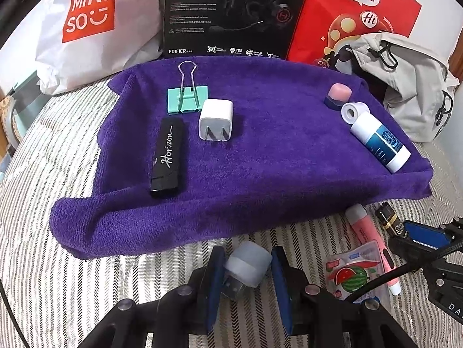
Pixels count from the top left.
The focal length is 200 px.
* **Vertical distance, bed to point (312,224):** 0 millimetres
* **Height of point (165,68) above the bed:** 31 millimetres
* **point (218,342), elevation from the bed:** 0 millimetres
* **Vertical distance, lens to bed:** 129 millimetres
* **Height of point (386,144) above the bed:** 30 millimetres
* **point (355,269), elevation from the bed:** 28 millimetres
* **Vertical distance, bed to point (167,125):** 16 millimetres
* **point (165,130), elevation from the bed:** 16 millimetres
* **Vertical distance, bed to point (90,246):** 34 millimetres
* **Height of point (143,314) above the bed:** 44 millimetres
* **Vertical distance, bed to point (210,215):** 32 millimetres
